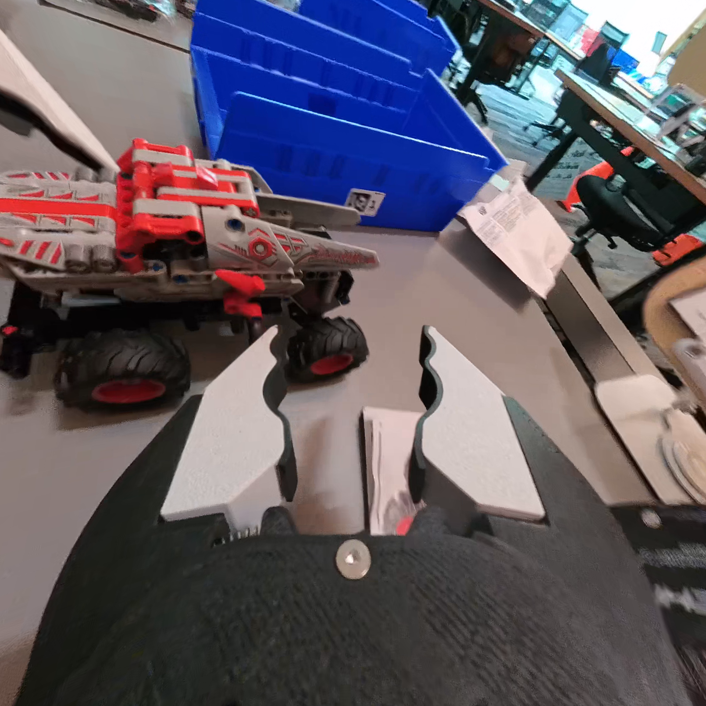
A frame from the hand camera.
Next: depth of the point at (504, 243) minus depth of the point at (280, 495).
288 millimetres.

What's the depth to the point at (537, 482)?
66 millimetres.

how about the point at (313, 70), is it farther than 100 millimetres from the camera
Yes.

How far is the point at (131, 412) from me, looking through this camera?
175 millimetres.

Looking at this photo, is the point at (696, 335) or the point at (514, 337) farther from where the picture was taken?
The point at (514, 337).

